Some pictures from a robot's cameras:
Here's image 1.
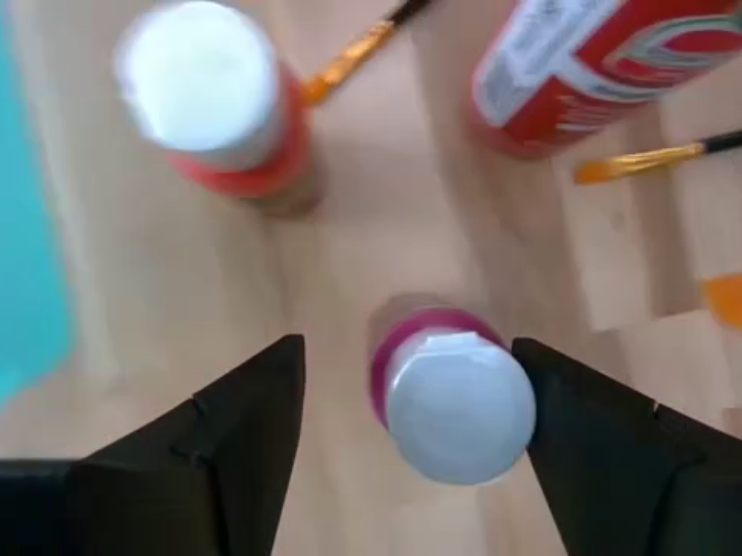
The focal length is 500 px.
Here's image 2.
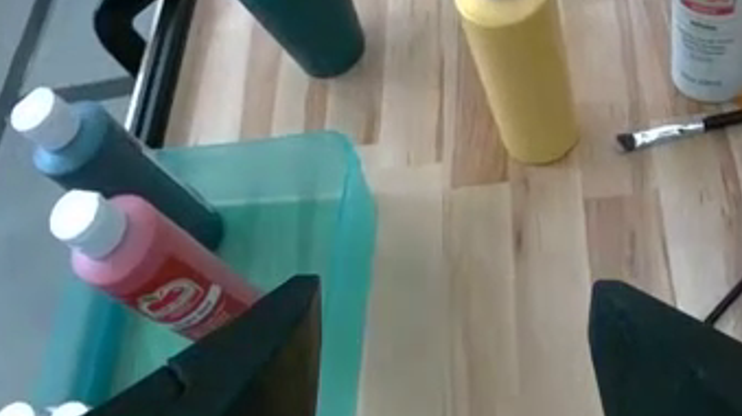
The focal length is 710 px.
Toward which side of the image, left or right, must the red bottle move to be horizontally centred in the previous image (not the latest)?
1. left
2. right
1.
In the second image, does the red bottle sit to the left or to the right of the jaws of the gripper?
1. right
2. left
2.
